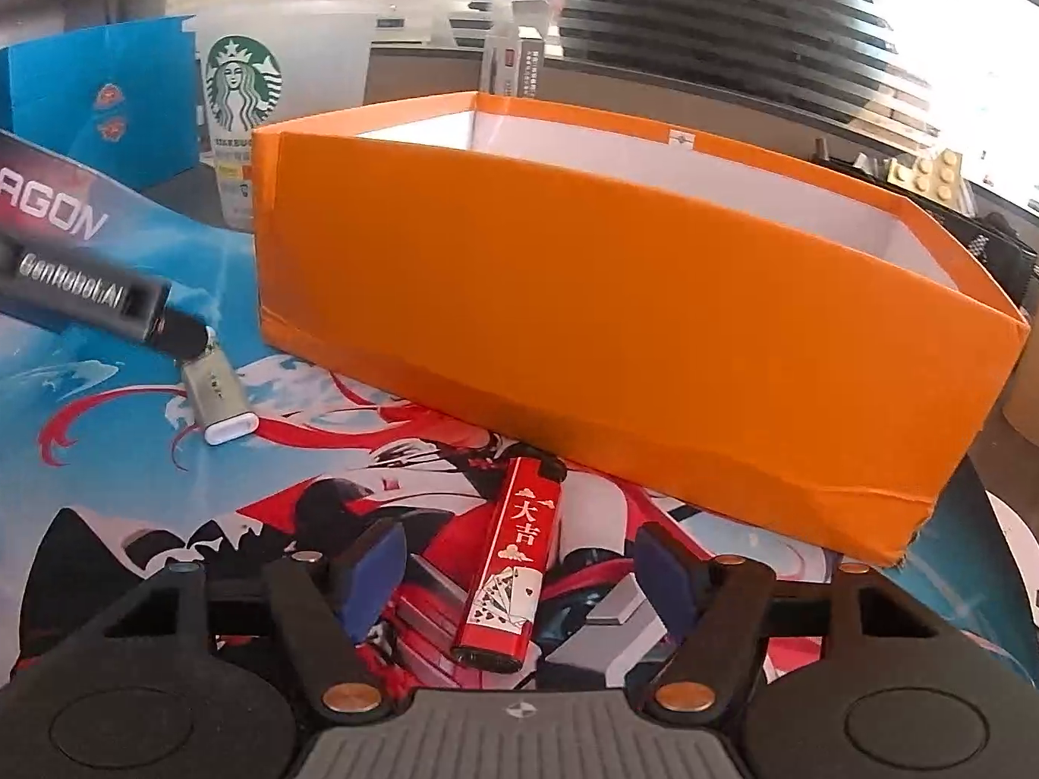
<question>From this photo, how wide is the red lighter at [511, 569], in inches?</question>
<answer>roughly 0.7 inches</answer>
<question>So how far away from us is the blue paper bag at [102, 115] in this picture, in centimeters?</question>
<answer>Looks like 39.4 centimeters.</answer>
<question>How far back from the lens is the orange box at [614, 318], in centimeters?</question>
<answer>I'd estimate 16.6 centimeters.</answer>
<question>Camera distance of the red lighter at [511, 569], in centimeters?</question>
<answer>15.5 centimeters or so.</answer>
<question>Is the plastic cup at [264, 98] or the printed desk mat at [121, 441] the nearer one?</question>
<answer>Pretty sure it's the printed desk mat.</answer>
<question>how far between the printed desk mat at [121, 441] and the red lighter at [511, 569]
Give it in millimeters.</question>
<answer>Somewhere around 164 millimeters.</answer>
